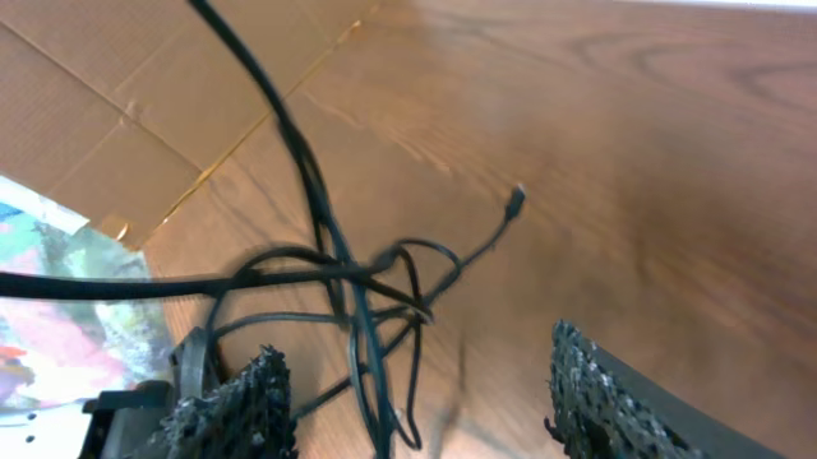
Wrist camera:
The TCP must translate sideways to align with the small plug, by 125 mm right.
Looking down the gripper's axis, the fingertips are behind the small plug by 370 mm.
